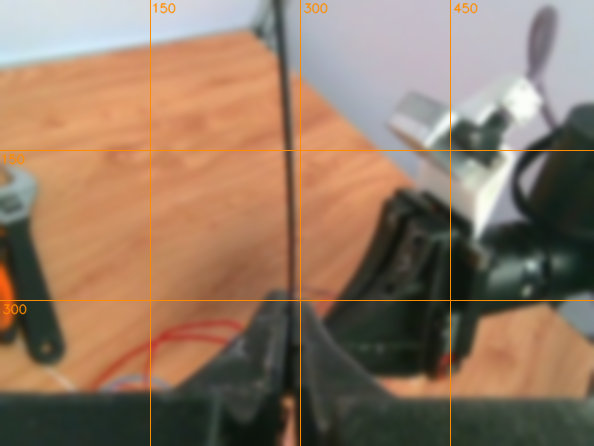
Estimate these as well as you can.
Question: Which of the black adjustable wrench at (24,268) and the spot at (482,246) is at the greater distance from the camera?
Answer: the black adjustable wrench at (24,268)

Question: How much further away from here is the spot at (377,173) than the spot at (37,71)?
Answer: 17.1 cm

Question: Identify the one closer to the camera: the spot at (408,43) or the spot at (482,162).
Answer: the spot at (482,162)

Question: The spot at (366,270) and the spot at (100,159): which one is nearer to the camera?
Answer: the spot at (366,270)

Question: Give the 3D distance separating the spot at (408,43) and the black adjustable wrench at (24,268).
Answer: 60.5 cm

